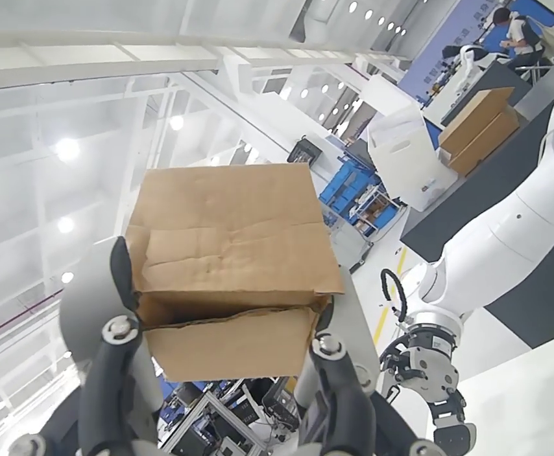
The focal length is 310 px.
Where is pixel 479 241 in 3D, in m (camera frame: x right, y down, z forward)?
(0.276, 0.019, 0.463)

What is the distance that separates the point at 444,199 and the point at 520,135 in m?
0.272

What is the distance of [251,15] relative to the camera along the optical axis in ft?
24.626

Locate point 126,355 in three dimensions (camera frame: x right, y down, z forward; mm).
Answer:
(-40, 34, 74)

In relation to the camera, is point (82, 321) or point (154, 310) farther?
point (154, 310)

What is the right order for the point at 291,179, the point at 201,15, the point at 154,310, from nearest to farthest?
the point at 154,310, the point at 291,179, the point at 201,15

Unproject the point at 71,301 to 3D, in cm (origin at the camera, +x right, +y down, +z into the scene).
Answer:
(-6.2, 2.2, 8.3)

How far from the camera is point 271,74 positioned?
7937 millimetres

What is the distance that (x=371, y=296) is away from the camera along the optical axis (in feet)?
14.471

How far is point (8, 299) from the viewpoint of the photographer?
5546 millimetres

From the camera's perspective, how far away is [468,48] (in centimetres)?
488.6

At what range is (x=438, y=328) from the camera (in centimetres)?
46.6

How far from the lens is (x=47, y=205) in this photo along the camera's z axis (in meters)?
5.564

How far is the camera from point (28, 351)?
611.7 centimetres

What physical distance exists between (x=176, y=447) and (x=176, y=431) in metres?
0.505

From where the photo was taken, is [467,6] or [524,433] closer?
[524,433]

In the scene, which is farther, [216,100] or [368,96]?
[368,96]

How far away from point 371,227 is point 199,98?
487.4 cm

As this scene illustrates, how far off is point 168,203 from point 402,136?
1263 millimetres

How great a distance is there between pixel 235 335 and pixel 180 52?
738.4cm

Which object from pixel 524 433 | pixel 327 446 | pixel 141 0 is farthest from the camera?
pixel 141 0

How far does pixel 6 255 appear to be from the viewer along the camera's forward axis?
5190 mm

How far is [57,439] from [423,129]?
52.91 inches
